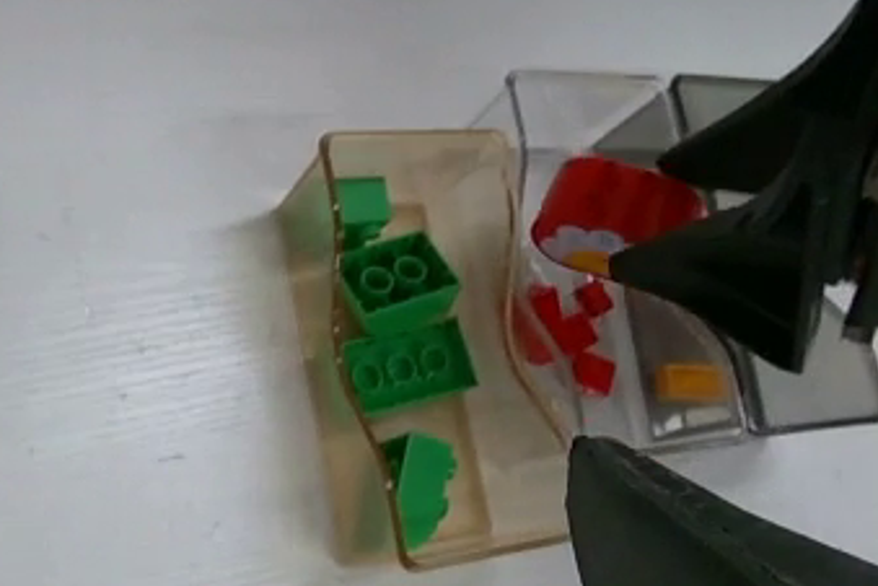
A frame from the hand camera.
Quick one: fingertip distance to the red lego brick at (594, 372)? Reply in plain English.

I'd put it at 13 inches.

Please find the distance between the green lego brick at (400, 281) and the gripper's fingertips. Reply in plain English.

10 inches away.

